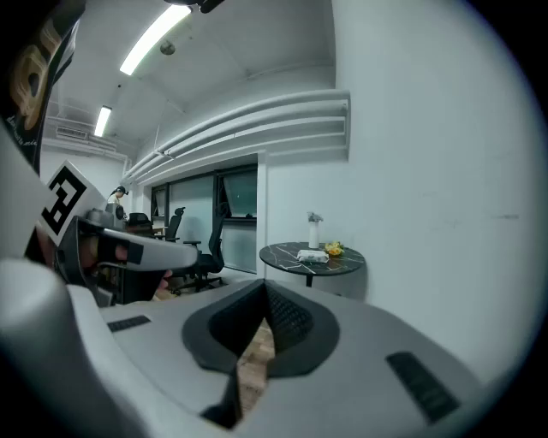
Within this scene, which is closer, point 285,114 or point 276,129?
point 285,114

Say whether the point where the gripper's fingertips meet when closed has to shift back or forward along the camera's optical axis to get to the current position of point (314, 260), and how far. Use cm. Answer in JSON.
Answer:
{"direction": "forward", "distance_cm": 64.5}

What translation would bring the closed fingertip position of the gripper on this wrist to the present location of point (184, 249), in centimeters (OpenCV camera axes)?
(-8.2, -1.9, 1.5)

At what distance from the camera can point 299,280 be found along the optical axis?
55.01 inches

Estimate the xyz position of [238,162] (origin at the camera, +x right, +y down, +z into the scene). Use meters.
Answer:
(-0.440, -0.826, 1.794)

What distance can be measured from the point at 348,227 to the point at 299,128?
1.266m

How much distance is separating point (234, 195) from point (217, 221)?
81.5 cm

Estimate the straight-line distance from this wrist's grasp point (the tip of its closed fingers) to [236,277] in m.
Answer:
2.011

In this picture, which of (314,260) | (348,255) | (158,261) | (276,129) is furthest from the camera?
(276,129)

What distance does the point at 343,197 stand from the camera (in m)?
1.256

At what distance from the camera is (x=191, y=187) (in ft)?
7.868

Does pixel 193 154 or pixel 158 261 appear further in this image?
pixel 193 154

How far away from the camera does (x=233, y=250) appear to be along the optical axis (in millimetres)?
2098

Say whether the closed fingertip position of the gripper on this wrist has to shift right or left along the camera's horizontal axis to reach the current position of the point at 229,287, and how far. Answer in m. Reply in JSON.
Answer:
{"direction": "left", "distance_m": 0.023}

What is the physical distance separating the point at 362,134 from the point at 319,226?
0.951m

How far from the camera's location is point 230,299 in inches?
2.86

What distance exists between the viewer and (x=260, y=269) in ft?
5.051

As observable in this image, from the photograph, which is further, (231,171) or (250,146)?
(231,171)

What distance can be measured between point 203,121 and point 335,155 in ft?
6.856

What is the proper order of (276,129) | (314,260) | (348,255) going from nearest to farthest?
(314,260) → (348,255) → (276,129)

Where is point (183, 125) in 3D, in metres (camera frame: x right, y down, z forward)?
(-1.611, -1.767, 1.877)

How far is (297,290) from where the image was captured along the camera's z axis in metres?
0.087

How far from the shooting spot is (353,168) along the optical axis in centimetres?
108.3

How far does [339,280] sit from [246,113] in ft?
6.487

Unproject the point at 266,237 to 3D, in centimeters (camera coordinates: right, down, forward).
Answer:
(-1.9, 23.9, 154.5)

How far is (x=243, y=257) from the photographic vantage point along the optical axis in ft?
6.667

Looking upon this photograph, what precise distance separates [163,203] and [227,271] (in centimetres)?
253.6
